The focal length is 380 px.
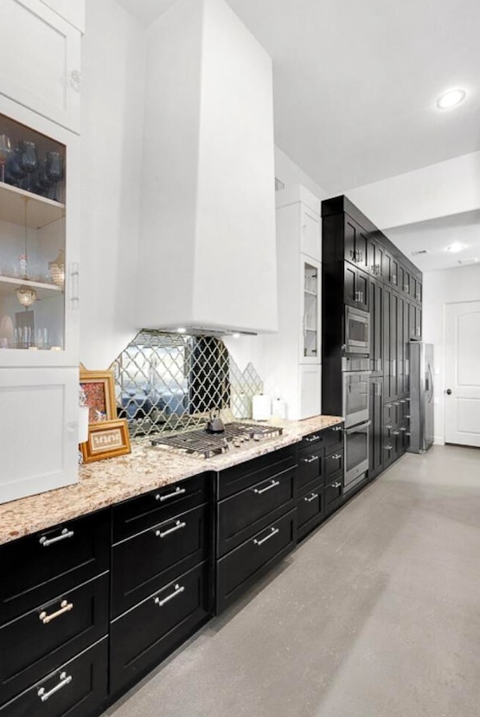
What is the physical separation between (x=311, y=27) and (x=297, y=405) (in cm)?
264

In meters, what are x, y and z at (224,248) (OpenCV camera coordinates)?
(-0.09, -0.63, 2.19)

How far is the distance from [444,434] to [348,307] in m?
4.21

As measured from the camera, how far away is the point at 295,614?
6.91ft

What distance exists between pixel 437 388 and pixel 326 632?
555cm

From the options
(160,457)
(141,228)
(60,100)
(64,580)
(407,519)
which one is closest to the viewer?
(64,580)

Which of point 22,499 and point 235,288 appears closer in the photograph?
point 22,499

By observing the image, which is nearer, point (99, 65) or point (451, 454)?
point (99, 65)

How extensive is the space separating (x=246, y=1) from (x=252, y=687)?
3.57 m

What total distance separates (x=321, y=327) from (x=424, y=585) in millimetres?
2120

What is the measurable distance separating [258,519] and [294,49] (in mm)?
3079

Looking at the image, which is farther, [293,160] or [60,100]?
[293,160]

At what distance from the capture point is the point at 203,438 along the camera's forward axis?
233 cm

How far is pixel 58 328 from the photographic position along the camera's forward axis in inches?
60.6

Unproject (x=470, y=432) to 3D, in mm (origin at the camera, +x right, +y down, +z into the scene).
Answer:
(3689, 1195, 6312)

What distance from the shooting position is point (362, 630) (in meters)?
2.02

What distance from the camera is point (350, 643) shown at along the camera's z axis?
192 cm

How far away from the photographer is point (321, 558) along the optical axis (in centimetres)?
269

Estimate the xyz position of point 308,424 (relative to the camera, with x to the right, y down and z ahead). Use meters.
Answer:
(0.54, 0.52, 3.09)

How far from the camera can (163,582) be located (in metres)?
1.64

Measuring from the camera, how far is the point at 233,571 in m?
2.01

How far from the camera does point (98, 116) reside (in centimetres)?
212

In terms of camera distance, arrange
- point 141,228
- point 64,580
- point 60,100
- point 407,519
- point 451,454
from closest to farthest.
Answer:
point 64,580 → point 60,100 → point 141,228 → point 407,519 → point 451,454
